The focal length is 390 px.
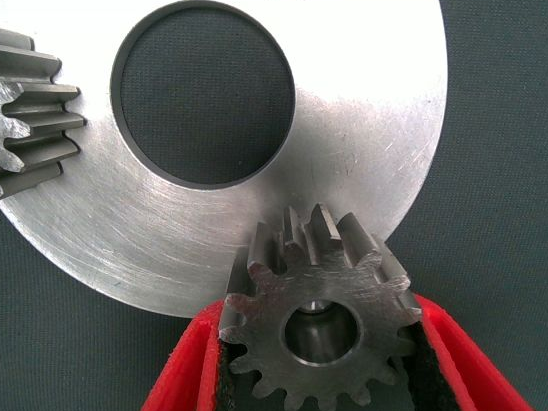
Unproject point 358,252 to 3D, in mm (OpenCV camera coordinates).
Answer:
(16, 9, 75)

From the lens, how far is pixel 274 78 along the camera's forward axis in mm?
109

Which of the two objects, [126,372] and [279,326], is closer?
[279,326]

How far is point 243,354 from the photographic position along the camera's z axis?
0.255 ft

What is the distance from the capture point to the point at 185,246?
116 mm

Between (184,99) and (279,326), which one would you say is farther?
(184,99)

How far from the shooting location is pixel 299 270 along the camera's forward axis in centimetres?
7.3

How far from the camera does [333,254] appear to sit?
72mm

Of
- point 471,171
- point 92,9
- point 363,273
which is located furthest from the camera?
point 471,171

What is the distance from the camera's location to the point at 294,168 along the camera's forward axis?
111 millimetres

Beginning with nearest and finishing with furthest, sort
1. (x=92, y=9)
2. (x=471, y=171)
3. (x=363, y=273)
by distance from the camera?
1. (x=363, y=273)
2. (x=92, y=9)
3. (x=471, y=171)

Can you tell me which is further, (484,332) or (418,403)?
(484,332)

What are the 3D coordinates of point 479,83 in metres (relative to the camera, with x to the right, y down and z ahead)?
(0.061, -0.036, 0.113)

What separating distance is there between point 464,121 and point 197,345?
0.10 metres

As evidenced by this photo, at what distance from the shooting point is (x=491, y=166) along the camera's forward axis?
120mm

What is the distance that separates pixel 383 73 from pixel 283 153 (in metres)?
0.04

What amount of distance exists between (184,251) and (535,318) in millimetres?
127

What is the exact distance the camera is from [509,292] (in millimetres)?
132

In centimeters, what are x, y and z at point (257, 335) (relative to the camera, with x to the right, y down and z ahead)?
(-0.3, 2.6, 7.6)

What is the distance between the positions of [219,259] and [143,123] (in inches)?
1.79

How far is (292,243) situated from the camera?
0.238 feet

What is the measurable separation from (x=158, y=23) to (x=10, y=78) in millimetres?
40

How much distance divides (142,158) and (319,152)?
51 millimetres
